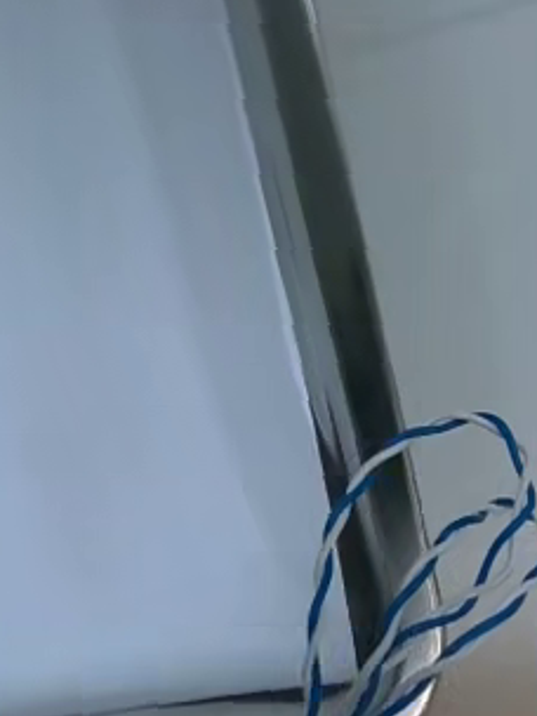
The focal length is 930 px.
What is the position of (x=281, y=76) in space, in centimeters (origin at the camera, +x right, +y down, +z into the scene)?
(0.3, -6.0, 21.0)

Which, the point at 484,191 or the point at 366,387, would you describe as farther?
the point at 484,191

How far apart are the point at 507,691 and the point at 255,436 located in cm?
10.3

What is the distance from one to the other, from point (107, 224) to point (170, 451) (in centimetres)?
6.0

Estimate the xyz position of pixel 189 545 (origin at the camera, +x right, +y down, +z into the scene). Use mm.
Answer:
(-21, 51, 250)

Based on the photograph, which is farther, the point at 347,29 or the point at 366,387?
the point at 347,29

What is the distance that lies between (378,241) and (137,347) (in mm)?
68

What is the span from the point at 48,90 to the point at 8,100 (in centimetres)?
1.0

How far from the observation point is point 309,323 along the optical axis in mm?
229

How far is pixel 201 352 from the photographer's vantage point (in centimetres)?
24.5

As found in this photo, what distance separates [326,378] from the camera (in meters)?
0.232

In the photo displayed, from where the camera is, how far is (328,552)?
243mm

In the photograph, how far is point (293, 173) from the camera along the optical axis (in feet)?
0.695

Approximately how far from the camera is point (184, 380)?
0.246 metres

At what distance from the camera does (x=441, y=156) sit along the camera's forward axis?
0.238 m

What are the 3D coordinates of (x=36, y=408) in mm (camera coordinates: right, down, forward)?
(-61, 14, 251)

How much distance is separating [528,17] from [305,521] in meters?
0.137

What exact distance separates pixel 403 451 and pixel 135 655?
0.329ft

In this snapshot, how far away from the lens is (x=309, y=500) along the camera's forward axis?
24.5cm

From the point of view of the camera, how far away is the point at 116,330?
0.247m

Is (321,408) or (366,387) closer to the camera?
(366,387)
